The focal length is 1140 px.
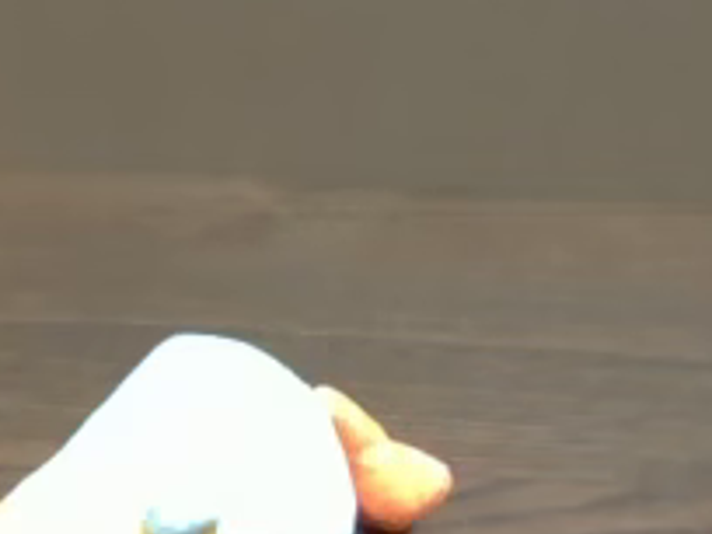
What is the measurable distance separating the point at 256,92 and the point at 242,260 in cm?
10.6

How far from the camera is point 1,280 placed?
50.6 cm

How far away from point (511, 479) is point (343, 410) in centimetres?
9.5

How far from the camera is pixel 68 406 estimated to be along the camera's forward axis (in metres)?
0.42

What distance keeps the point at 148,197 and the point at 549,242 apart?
208 mm

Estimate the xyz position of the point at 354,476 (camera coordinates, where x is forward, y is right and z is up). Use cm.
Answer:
(33.6, -0.1, -6.2)

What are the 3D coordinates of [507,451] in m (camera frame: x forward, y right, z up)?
(0.417, 0.054, -0.068)

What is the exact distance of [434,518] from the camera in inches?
14.94

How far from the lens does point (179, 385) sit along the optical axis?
314 mm

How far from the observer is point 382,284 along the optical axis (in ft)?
1.72

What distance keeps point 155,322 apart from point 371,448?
17.4 centimetres

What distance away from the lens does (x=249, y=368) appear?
0.32m

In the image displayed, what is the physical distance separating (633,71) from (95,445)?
1.237 feet

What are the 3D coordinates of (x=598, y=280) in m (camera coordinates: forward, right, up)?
(0.541, 0.111, -0.007)

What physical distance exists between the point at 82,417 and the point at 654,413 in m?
0.22

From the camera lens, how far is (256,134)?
1.991 feet

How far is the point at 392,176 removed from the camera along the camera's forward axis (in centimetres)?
61.6

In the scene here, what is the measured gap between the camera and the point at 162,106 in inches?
23.64
